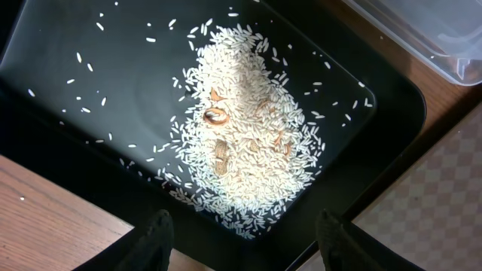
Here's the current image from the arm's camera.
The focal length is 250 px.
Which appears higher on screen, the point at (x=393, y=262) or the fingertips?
In the shot, the fingertips appear higher than the point at (x=393, y=262).
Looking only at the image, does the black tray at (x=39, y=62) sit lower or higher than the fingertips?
The black tray at (x=39, y=62) is higher in the image.
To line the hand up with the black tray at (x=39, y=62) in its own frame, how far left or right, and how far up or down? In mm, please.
Move the gripper 147 mm left and 43 mm up.
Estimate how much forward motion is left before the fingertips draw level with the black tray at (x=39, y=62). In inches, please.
4.3 in from the fingertips.
